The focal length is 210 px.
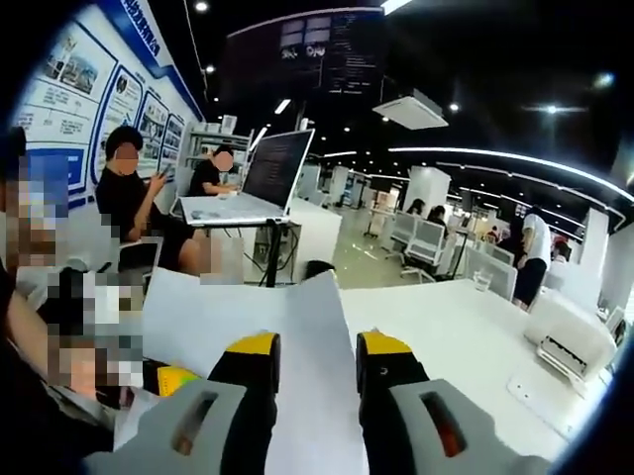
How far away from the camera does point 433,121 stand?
2.45m

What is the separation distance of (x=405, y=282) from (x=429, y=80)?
2.85 meters

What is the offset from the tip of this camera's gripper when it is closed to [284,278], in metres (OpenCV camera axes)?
(-0.327, 0.317, 1.868)

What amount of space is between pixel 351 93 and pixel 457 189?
6344 mm

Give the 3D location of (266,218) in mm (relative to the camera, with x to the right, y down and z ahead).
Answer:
(-120, -53, 490)

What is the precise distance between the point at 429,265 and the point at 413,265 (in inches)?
12.14

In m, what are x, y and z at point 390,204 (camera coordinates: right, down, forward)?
(1.821, -0.893, 4.920)

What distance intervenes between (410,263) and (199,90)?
16.859 feet

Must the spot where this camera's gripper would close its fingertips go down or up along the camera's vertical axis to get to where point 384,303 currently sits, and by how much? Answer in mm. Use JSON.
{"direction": "down", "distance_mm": 104}

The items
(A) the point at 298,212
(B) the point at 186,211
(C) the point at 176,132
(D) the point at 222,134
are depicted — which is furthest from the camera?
(D) the point at 222,134

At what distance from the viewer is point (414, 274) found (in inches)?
121.62

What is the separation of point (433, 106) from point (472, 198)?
1.54 meters

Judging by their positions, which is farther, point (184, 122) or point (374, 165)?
point (374, 165)

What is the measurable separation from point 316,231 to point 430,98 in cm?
263.6

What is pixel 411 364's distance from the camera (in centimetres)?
7.3

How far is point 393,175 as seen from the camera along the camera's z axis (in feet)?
17.04

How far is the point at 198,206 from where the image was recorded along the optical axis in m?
0.51

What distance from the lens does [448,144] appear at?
3.52 meters

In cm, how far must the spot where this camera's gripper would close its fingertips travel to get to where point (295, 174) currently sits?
44.7

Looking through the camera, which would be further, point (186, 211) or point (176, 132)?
point (176, 132)

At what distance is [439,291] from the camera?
61.4 cm

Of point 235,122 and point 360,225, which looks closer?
point 235,122

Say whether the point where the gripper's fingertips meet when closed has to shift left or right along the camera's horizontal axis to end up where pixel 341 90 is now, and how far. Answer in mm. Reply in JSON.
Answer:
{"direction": "right", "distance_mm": 55}

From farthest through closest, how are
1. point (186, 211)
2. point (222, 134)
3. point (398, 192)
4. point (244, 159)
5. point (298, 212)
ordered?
point (398, 192)
point (244, 159)
point (222, 134)
point (298, 212)
point (186, 211)

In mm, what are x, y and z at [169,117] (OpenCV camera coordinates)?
(-2262, -1892, 2188)

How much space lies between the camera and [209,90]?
115.48 inches

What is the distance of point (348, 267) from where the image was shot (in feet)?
9.60
